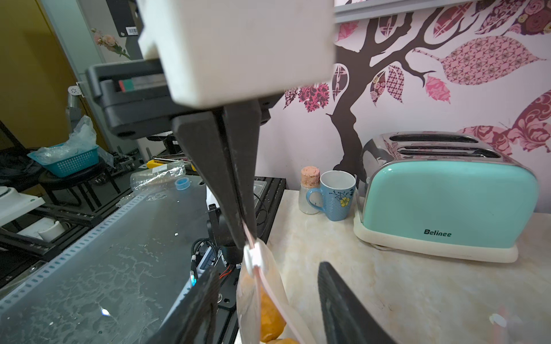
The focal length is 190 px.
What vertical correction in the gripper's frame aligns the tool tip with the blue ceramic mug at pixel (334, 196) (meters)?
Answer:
Down 0.174 m.
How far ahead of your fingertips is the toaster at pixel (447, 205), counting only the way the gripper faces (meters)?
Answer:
~0.217 m.
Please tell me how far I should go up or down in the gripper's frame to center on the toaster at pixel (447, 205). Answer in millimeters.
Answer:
Down 124 mm.
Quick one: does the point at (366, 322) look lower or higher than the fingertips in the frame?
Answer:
Lower.
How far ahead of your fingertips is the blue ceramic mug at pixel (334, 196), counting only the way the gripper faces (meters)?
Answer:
~0.313 m.
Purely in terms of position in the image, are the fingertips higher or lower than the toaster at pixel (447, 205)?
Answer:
Lower.
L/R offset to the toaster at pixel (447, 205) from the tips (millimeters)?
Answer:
Right 316 mm.
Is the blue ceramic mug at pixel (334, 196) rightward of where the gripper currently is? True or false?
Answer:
True.
